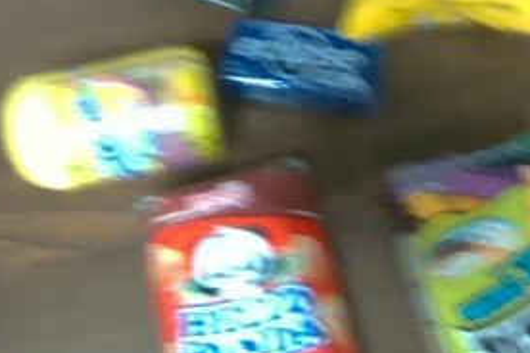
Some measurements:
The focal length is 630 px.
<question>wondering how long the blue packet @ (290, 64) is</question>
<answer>79 mm</answer>
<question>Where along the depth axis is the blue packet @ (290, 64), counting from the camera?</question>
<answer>315 mm</answer>
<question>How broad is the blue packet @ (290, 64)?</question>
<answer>40 mm</answer>
